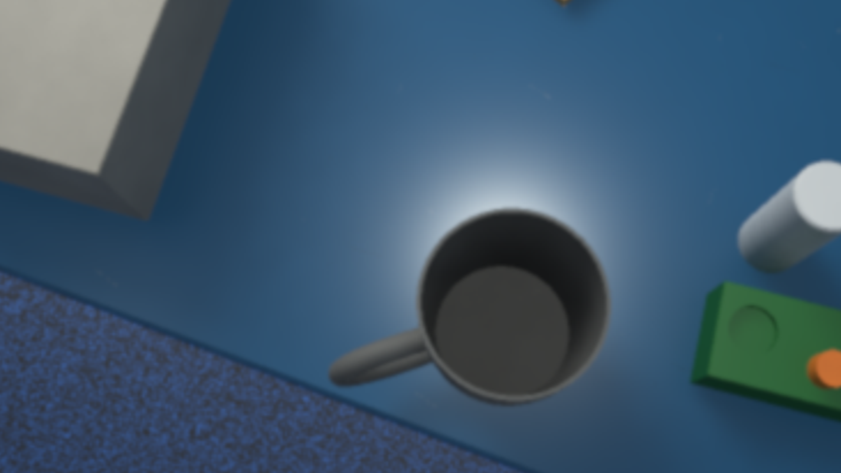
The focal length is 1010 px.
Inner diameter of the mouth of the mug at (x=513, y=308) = 0.073 meters
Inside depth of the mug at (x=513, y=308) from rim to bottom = 0.078 meters
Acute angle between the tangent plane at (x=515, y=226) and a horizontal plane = 88 degrees
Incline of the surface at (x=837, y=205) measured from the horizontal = 0 degrees
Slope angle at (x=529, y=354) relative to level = 0 degrees
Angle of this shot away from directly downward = 14 degrees
